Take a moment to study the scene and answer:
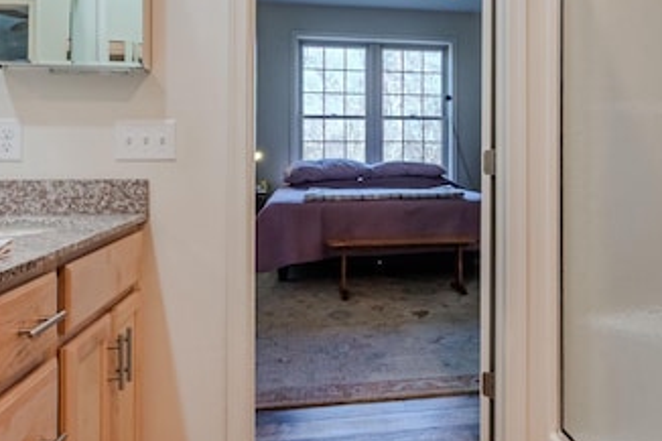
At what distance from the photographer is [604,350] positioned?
161 cm

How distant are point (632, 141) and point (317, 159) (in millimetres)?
4992

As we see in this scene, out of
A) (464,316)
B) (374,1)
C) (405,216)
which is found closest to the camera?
(464,316)

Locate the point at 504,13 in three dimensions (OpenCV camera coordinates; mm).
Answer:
(564, -669, 1813)

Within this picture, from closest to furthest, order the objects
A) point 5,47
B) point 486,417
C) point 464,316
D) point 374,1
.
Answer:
point 5,47
point 486,417
point 464,316
point 374,1

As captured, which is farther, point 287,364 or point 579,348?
point 287,364

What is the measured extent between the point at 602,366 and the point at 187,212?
1.28 meters

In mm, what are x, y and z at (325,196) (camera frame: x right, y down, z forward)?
(-12, -192, 4465)

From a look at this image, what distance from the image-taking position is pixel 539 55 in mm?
1800

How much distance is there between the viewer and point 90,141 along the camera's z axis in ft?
5.86

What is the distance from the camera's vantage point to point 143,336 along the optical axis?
5.95 ft

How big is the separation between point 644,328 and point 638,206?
30cm

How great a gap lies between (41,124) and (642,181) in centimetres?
165

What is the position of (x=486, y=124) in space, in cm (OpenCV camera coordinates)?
(55, -33, 198)

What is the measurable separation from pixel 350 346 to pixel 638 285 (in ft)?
6.40

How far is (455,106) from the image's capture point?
21.6ft

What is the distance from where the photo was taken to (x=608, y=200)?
1.55m

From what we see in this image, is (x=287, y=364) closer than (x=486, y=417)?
No

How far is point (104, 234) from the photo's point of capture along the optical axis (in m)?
1.45

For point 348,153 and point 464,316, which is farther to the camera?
point 348,153

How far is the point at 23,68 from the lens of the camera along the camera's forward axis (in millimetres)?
1752

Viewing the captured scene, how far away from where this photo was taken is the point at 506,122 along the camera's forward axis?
1823mm

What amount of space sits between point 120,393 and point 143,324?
23cm
